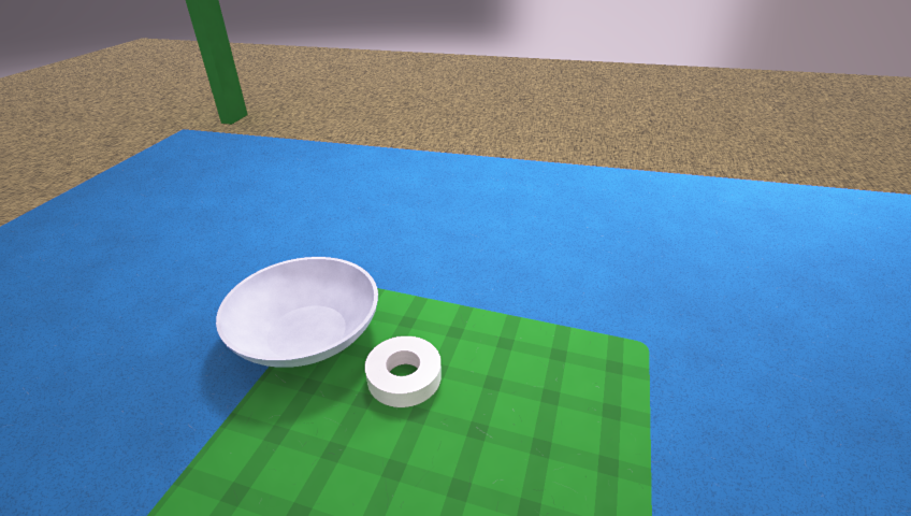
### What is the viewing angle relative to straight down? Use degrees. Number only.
55

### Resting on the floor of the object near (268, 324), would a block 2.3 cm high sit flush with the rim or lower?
yes

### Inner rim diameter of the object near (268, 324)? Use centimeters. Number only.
14.6

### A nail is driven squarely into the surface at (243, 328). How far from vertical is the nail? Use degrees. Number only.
45

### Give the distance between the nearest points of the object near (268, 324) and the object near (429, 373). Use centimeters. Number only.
1.8

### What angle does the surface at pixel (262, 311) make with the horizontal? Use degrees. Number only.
40

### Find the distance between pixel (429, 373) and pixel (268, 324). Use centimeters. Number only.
18.9

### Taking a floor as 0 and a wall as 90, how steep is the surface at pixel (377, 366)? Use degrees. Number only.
0

